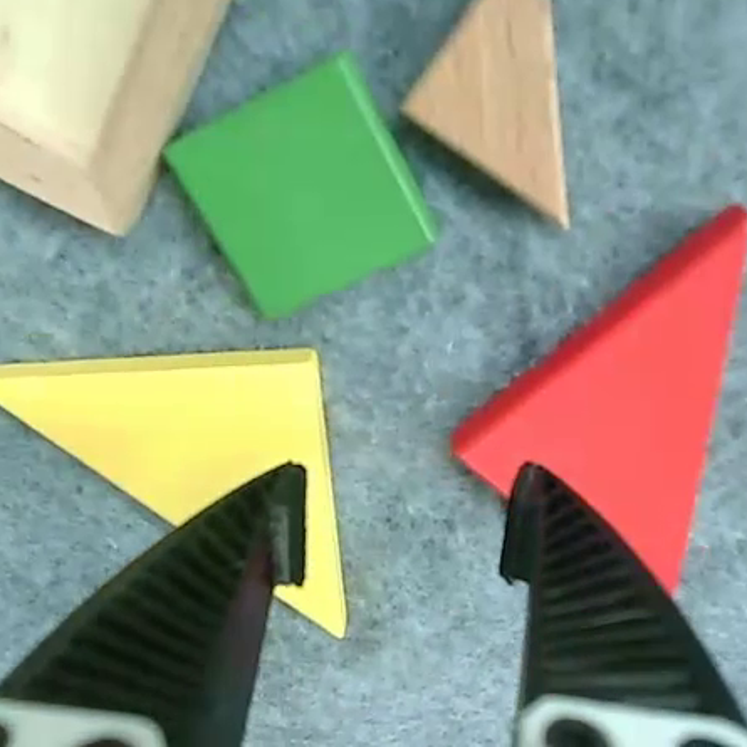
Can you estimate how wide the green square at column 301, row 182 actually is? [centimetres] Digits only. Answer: 3.5
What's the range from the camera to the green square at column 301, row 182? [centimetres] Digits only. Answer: 12.6
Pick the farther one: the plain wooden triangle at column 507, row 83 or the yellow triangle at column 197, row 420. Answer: yellow triangle
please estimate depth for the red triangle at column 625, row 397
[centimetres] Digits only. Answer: 14.4
